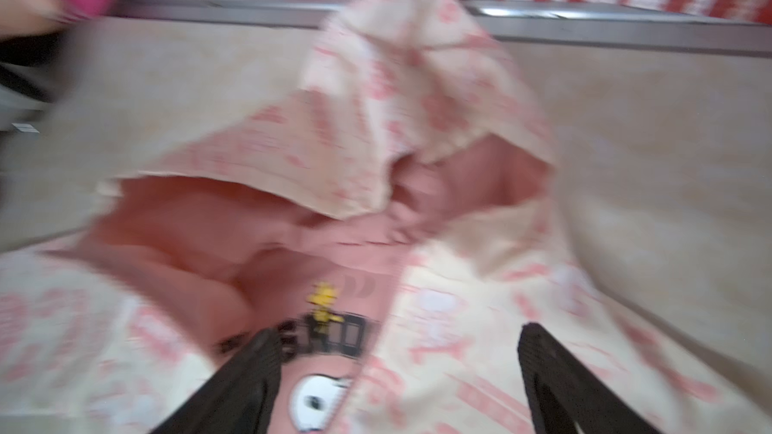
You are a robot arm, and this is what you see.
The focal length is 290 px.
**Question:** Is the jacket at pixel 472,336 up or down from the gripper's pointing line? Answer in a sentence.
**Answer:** Move down.

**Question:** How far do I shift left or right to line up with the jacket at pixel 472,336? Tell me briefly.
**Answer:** Around 0.050 m right.

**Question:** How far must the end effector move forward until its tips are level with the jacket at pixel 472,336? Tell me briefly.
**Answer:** Something like 0.069 m.

